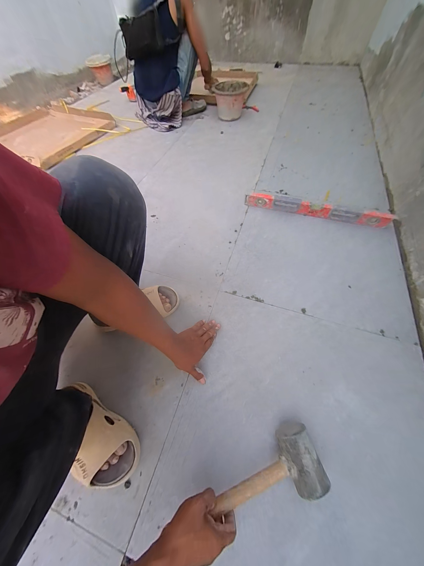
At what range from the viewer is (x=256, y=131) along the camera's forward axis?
4.124 feet

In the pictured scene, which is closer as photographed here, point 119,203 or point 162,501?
point 119,203

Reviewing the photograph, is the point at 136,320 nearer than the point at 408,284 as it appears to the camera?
Yes

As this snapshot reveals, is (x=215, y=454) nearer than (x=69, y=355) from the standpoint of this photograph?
Yes

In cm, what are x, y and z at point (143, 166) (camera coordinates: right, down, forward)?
(-39.8, -67.7, 107.3)

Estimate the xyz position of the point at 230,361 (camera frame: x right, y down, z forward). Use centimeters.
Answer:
(5.4, 22.1, 52.5)

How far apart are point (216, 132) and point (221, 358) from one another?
4.570 feet

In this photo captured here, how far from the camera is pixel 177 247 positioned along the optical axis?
0.745 m

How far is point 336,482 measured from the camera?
39.1cm

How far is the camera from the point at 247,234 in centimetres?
77.3

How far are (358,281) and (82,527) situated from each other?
0.953 metres

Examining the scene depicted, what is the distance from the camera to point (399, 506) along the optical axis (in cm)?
36.7

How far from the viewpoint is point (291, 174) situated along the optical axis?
101.0 cm

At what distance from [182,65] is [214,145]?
571mm

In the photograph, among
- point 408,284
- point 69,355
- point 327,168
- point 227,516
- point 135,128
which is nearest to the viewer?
point 227,516

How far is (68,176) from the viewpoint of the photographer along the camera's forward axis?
0.779ft

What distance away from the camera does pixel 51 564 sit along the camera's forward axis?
13.87 inches

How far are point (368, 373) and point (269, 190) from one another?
0.840 m

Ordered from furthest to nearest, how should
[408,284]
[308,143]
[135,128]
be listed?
1. [135,128]
2. [308,143]
3. [408,284]

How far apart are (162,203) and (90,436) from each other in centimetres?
85.3

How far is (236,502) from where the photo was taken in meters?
0.341

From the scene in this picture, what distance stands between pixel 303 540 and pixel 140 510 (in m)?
0.326

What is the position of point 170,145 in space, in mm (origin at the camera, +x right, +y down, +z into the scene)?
(-266, -878, 1181)
